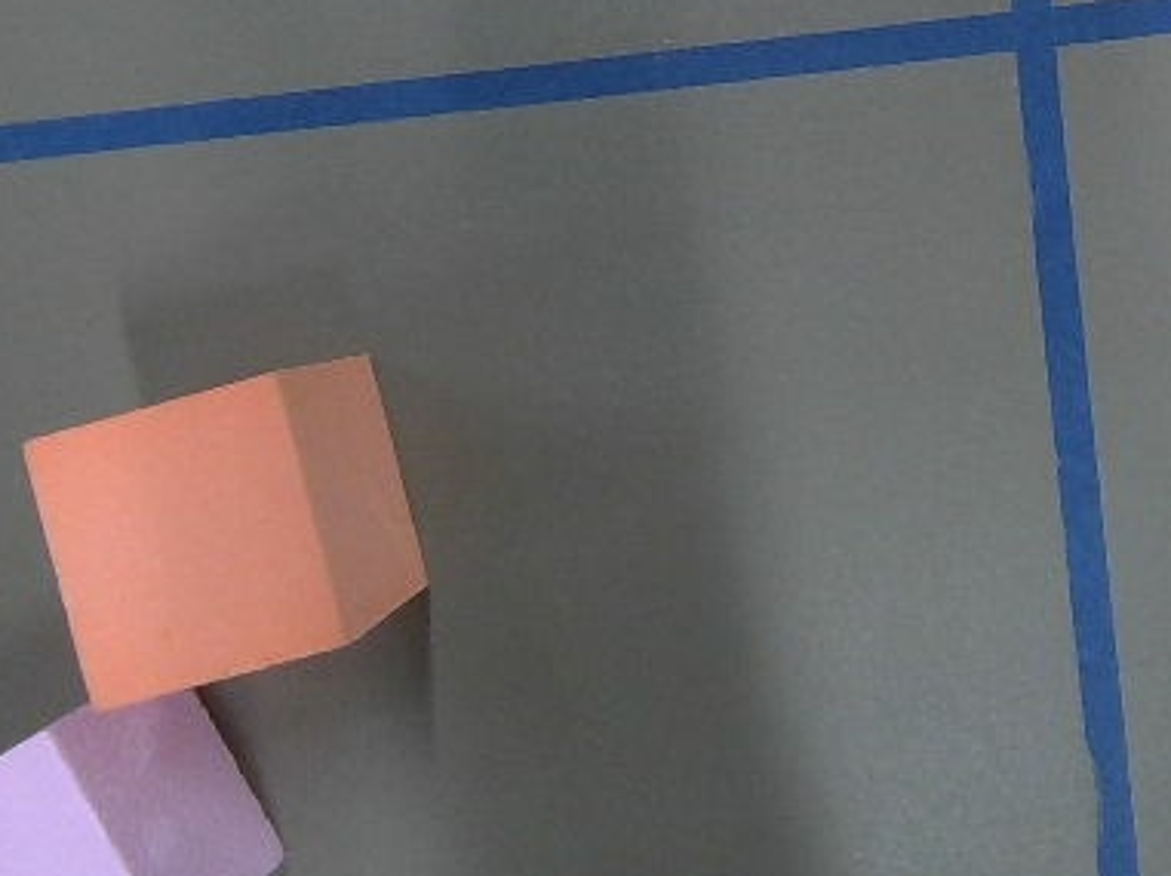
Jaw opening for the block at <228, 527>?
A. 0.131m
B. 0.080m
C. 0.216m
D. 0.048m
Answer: B. 0.080m
